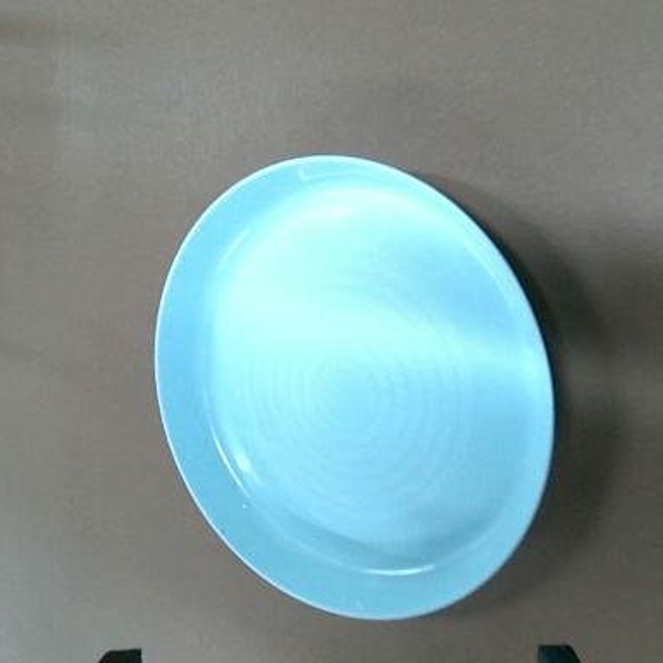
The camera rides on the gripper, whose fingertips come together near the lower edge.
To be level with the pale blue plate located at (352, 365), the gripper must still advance 11.8 centimeters.
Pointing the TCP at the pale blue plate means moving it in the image up.
